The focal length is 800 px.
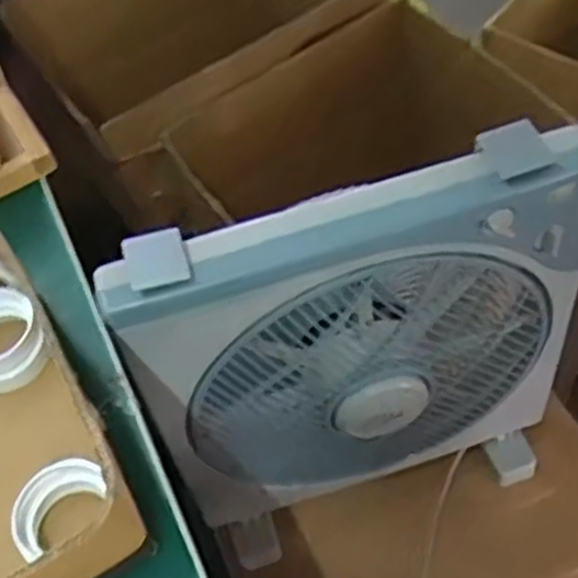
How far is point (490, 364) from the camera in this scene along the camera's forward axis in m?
0.712

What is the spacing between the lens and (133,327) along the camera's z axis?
546mm

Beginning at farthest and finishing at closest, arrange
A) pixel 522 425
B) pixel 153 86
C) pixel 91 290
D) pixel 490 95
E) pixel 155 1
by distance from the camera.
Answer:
pixel 153 86
pixel 155 1
pixel 490 95
pixel 522 425
pixel 91 290

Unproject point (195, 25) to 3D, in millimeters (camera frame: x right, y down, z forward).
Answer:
(-164, -463, 1383)

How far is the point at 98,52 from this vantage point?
1.448m

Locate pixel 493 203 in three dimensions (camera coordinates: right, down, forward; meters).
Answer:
(0.142, -0.060, 0.556)

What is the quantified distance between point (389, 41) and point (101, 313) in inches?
25.72

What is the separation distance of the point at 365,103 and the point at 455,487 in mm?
533

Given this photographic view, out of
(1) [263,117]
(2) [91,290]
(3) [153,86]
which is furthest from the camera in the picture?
(3) [153,86]

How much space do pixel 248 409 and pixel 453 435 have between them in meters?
0.248

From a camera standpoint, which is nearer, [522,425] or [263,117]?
[522,425]

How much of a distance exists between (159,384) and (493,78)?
0.630 metres

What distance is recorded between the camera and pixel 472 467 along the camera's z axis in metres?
0.851

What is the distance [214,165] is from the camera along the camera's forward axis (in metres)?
1.024

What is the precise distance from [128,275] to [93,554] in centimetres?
19.6

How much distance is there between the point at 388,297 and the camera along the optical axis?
0.594m

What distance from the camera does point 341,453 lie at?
725 mm

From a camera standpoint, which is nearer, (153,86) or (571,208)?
(571,208)

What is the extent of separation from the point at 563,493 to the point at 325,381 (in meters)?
0.363

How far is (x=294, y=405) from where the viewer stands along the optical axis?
651 mm

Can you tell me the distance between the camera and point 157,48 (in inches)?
57.25

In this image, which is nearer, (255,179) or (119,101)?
(255,179)

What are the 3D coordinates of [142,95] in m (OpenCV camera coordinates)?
(-0.283, -0.372, 1.515)
